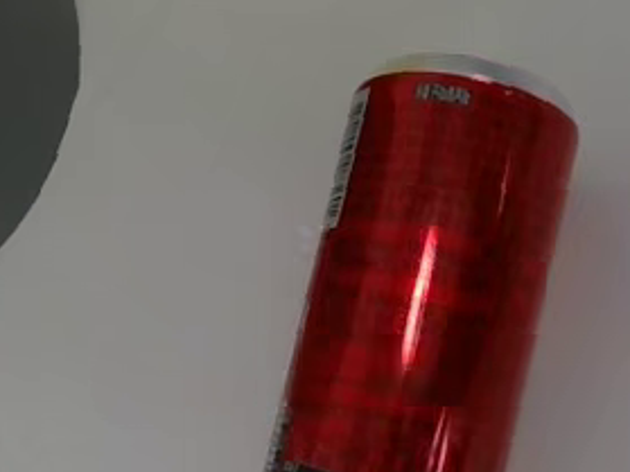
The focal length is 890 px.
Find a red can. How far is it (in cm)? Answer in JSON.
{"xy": [416, 342], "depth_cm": 17.6}
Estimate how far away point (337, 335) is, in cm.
18.3
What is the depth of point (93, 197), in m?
0.295
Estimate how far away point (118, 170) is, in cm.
29.1
